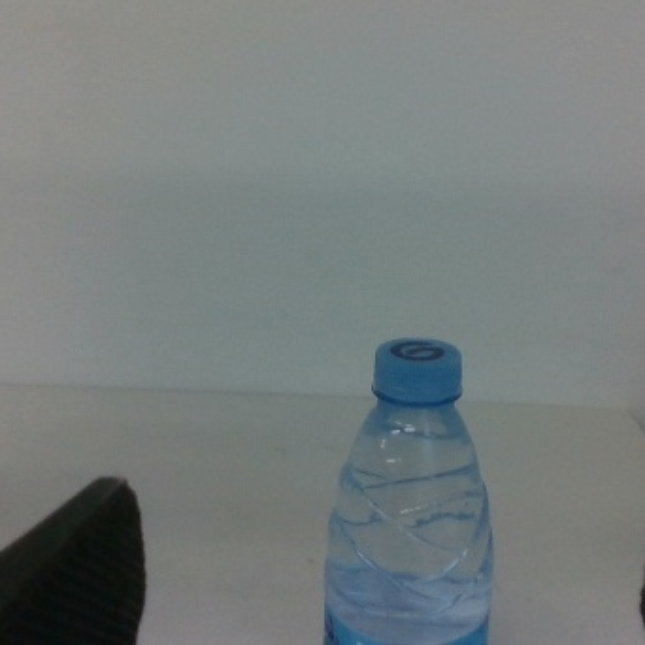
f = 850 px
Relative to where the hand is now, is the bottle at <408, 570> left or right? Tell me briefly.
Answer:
Right.
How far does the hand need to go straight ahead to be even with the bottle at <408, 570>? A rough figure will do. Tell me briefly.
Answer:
About 0.15 m along the axis.
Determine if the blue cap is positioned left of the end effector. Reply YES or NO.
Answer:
NO
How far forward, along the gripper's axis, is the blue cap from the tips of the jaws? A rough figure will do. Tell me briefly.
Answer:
Around 0.17 m to go.
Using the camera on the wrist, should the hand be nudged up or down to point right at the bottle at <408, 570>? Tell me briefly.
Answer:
Down, in the image.
